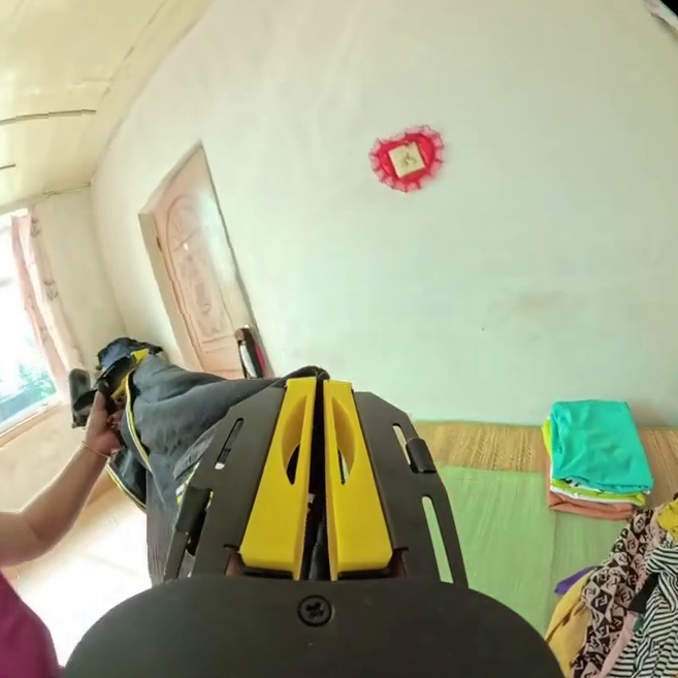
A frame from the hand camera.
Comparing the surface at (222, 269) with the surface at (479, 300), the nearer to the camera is the surface at (479, 300).
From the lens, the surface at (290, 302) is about 1.4m away.
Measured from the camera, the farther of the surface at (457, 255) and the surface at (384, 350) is the surface at (384, 350).
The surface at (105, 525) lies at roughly 1.7m from the camera.
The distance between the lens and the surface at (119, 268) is 2.5m.
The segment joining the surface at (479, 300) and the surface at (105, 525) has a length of 3.3m.
